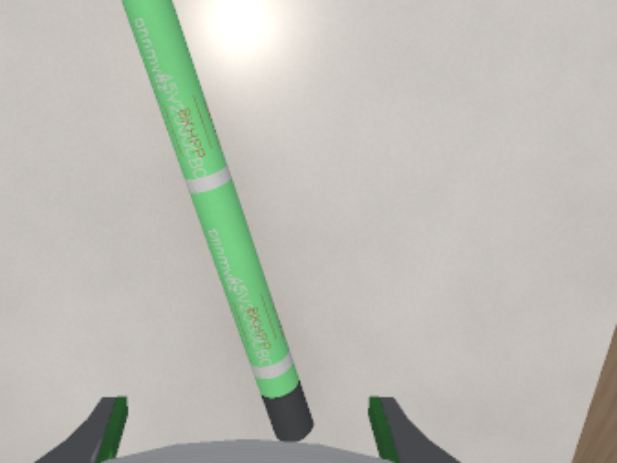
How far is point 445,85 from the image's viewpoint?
0.527 feet

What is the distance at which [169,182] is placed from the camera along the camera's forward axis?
0.163 metres

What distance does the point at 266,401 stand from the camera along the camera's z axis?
0.177 m

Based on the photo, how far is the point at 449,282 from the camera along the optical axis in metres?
0.180

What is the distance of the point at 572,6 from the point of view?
0.157 m

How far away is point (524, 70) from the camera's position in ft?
0.529

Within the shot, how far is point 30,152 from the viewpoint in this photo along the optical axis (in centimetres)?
15.7

